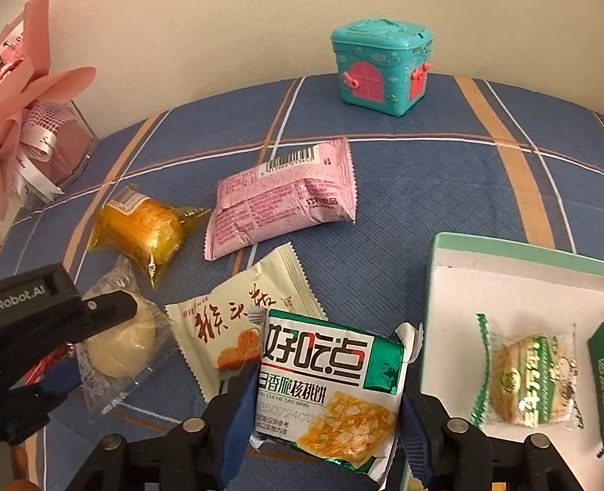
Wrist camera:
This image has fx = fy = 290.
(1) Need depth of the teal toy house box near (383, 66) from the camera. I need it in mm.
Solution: That's 211 millimeters.
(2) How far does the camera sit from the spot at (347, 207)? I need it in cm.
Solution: Approximately 16.8 centimeters.
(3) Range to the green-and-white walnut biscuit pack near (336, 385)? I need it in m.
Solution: About 0.094 meters.
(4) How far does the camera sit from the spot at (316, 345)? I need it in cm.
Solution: Depth: 10.3 centimeters.
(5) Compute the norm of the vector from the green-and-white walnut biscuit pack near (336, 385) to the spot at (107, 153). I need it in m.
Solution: Looks like 0.458 meters.
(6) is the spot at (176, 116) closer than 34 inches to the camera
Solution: Yes.
